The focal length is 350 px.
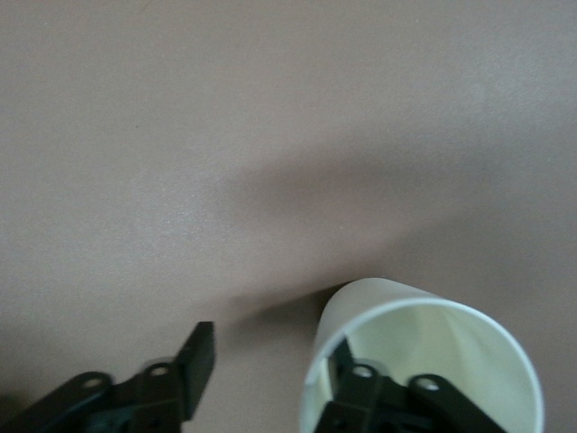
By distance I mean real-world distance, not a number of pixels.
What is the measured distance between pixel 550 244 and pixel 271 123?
16.8 centimetres

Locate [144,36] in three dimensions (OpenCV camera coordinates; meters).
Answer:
(-0.078, -0.098, 0.185)

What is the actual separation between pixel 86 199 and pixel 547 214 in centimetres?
25.4

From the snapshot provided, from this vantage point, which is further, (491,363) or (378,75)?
(378,75)

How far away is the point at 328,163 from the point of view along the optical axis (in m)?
0.19

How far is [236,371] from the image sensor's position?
0.20m

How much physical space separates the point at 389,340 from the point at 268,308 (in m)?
0.07

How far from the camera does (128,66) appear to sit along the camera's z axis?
185mm

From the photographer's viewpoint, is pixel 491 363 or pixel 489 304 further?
pixel 489 304

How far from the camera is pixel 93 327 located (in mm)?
194

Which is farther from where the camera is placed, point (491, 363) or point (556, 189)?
point (556, 189)

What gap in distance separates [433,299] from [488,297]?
0.215ft

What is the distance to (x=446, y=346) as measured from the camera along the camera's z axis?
0.584ft

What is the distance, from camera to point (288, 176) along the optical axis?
0.622 ft

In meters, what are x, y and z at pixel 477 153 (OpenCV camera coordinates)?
(0.101, -0.036, 0.189)

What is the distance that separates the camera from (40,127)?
187 millimetres

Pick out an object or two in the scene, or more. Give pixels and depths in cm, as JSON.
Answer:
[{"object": "cup", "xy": [425, 361], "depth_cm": 18.9}]

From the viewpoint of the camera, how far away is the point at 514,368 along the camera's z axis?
0.400ft
